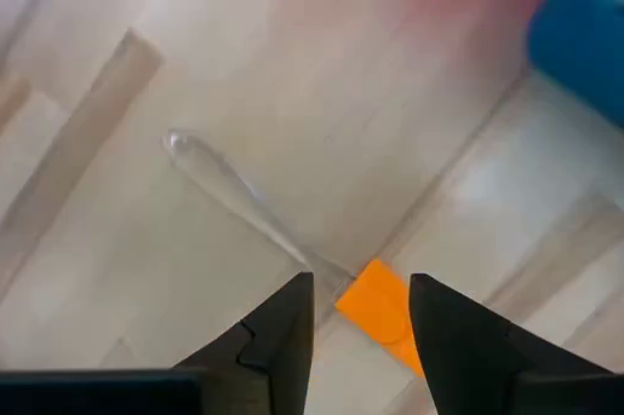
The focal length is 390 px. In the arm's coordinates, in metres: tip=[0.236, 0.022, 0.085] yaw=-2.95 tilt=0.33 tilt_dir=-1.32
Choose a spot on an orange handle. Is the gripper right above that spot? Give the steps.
Orange handle: at (383, 311)
Where the gripper would land: (351, 255)
Gap right in the picture ~ 0.015 m
Gap up in the picture ~ -0.027 m
Picture right, in the arm's axes = (cos(yaw), sin(yaw)) = (cos(-2.95), sin(-2.95)) = (-0.982, -0.190)
Picture up, in the arm's axes = (-sin(yaw), cos(yaw)) = (0.190, -0.982)
Move = gap right * picture right + gap up * picture up = 0.015 * (-0.982, -0.190) + (-0.027) * (0.190, -0.982) = (-0.020, 0.024) m
Target = tip + move = (0.236, 0.022) + (-0.020, 0.024) = (0.216, 0.046) m
Distance to move = sqrt((-0.020)**2 + 0.024**2) = 0.031 m
Lined up (within 0.02 m)? 0.031 >= 0.02, so no
